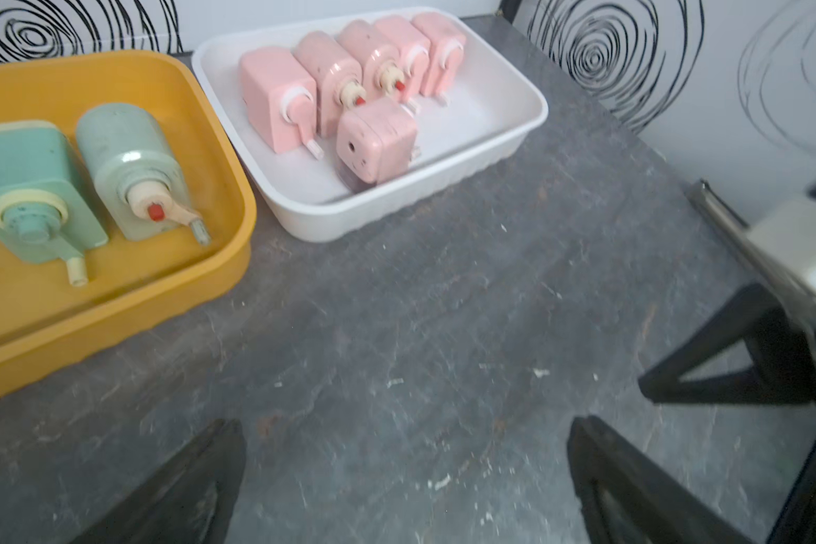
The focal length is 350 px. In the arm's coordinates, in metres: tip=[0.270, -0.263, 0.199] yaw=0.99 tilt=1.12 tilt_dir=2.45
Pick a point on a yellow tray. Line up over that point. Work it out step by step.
Yellow tray: pixel (0, 322)
Where the gripper would land: (344, 479)
Offset right in the image ≈ -0.255 m
Offset up in the image ≈ 0.085 m
Image right, in the arm's axes = (cos(yaw), sin(yaw)) = (cos(0.99), sin(0.99)) = (0.549, 0.836)
Image up, in the arm's axes = (-sin(yaw), cos(yaw)) = (-0.836, 0.549)
Move = offset right × image right + offset up × image up = -0.255 × (0.549, 0.836) + 0.085 × (-0.836, 0.549) = (-0.211, -0.167) m
Goal = tip + move = (0.270, -0.263) + (-0.211, -0.167) = (0.059, -0.430) m
Distance to move = √((-0.211)² + (-0.167)²) = 0.269 m
Lined up before the move (within 0.02 m)? 0.269 ≥ 0.02, so no
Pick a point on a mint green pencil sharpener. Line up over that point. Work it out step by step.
Mint green pencil sharpener: pixel (25, 188)
Where the gripper would land: (344, 479)
Offset right in the image ≈ -0.227 m
Offset up in the image ≈ 0.140 m
Image right, in the arm's axes = (cos(yaw), sin(yaw)) = (cos(0.99), sin(0.99)) = (0.549, 0.836)
Image up, in the arm's axes = (-sin(yaw), cos(yaw)) = (-0.836, 0.549)
Move = offset right × image right + offset up × image up = -0.227 × (0.549, 0.836) + 0.140 × (-0.836, 0.549) = (-0.242, -0.113) m
Goal = tip + move = (0.270, -0.263) + (-0.242, -0.113) = (0.028, -0.376) m
Distance to move = √((-0.242)² + (-0.113)²) = 0.267 m
Lined up before the move (within 0.02 m)? 0.267 ≥ 0.02, so no
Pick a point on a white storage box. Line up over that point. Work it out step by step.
White storage box: pixel (475, 132)
Where the gripper would land: (344, 479)
Offset right in the image ≈ 0.139 m
Offset up in the image ≈ 0.373 m
Image right, in the arm's axes = (cos(yaw), sin(yaw)) = (cos(0.99), sin(0.99)) = (0.549, 0.836)
Image up, in the arm's axes = (-sin(yaw), cos(yaw)) = (-0.836, 0.549)
Move = offset right × image right + offset up × image up = 0.139 × (0.549, 0.836) + 0.373 × (-0.836, 0.549) = (-0.236, 0.321) m
Goal = tip + move = (0.270, -0.263) + (-0.236, 0.321) = (0.034, 0.058) m
Distance to move = √((-0.236)² + 0.321²) = 0.398 m
Lined up before the move (within 0.02 m)? 0.398 ≥ 0.02, so no
